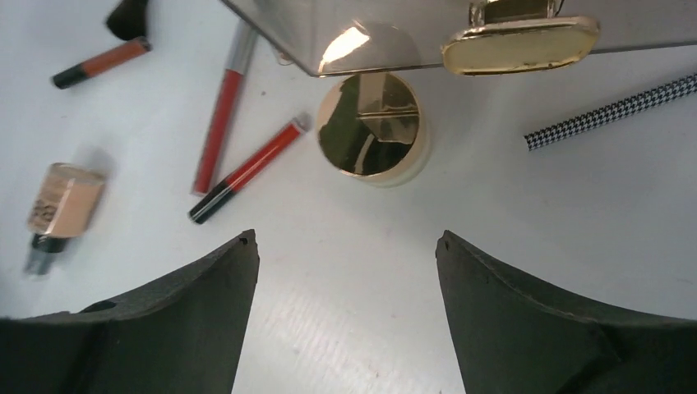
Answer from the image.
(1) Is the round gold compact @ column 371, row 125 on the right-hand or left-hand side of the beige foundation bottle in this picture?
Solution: right
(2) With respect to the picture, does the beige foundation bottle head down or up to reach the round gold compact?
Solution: up
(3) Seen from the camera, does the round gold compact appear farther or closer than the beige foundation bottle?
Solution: closer
